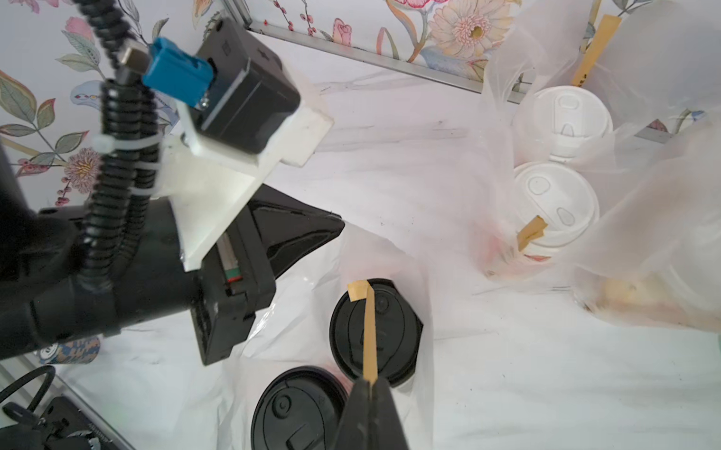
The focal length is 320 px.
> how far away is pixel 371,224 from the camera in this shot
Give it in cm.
51 centimeters.
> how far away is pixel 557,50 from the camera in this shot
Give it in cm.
28 centimeters.
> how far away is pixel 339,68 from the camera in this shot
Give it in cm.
64 centimeters.
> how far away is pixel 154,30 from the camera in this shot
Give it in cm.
64 centimeters.
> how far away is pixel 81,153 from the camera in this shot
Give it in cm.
61 centimeters.
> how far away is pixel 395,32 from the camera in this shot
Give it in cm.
60 centimeters.
